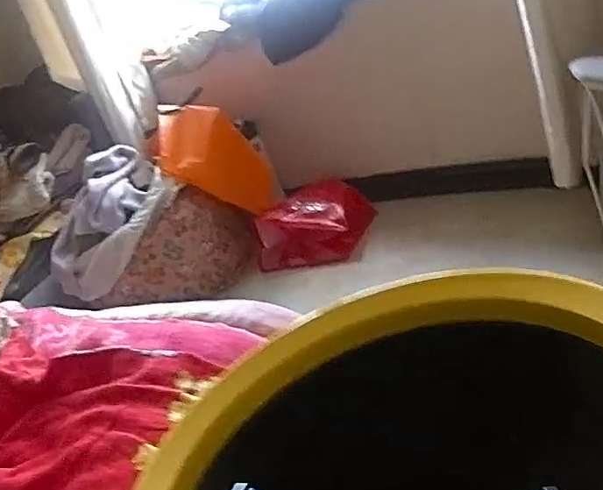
Camera distance of the spot at [468, 89]? Give it in m. roughly 1.36 m
In this image, which is closer: the spot at [277, 329] or the spot at [441, 127]? the spot at [277, 329]
i need the depth for the spot at [314, 194]
Give it in m. roughly 1.67 m
Is the spot at [429, 145] nearer the camera than the spot at [511, 81], or is it the reverse? the spot at [511, 81]
